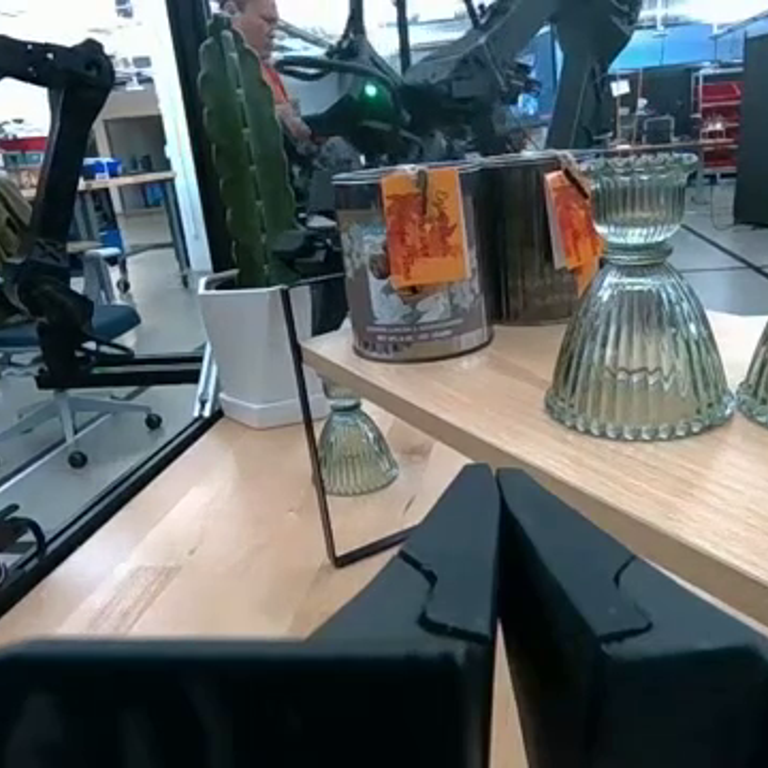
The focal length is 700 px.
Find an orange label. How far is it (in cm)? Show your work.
Position in the image: (421, 193)
Opposite edges: (417, 170), (431, 284)
Apparent size = √((431 − 417)² + (284 − 170)²) = 115 px
True size ≈ 5.2 cm
Depth = focal length × true size / apparent size = 700 × 5.2 / 115 = 31.7 cm
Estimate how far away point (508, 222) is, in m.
0.366
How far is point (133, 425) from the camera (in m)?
2.844
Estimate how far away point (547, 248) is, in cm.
37.1
